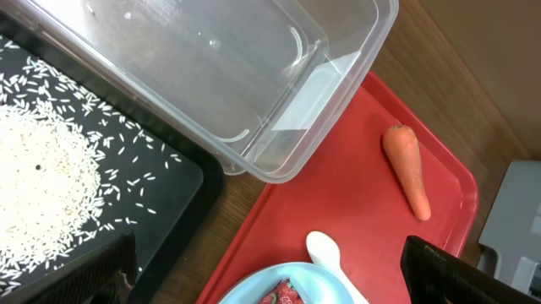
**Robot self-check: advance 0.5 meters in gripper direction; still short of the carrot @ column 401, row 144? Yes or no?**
no

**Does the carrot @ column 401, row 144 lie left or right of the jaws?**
right

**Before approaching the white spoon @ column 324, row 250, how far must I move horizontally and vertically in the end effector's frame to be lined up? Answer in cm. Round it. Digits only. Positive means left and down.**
[-6, 15]

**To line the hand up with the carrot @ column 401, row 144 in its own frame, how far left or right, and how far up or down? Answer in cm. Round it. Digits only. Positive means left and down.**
[-15, 6]

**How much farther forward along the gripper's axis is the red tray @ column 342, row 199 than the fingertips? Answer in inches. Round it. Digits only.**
7

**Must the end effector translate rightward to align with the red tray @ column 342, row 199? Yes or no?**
yes

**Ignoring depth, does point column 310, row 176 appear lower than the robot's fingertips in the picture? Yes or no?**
no

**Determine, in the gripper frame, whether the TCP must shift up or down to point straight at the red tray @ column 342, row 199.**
down

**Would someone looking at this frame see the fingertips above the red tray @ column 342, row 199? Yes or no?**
no

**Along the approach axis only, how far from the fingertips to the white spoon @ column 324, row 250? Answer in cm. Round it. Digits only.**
15

